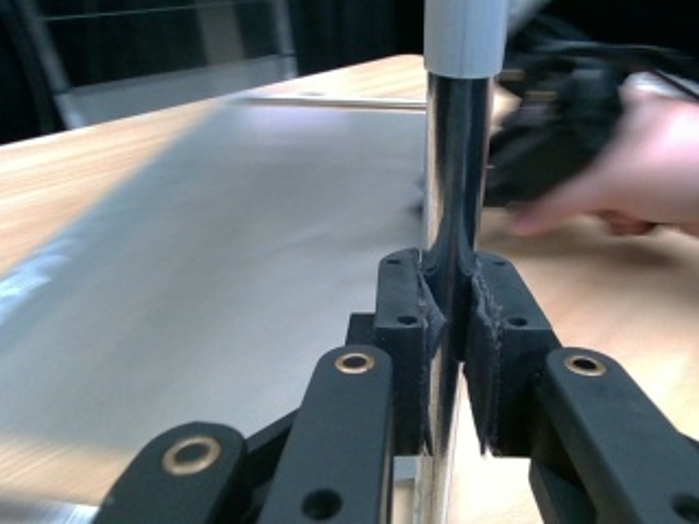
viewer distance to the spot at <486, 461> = 192 millimetres
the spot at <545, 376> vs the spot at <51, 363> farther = the spot at <51, 363>
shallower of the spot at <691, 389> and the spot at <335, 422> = the spot at <335, 422>
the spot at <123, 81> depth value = 1686 millimetres
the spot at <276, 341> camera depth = 257 millimetres
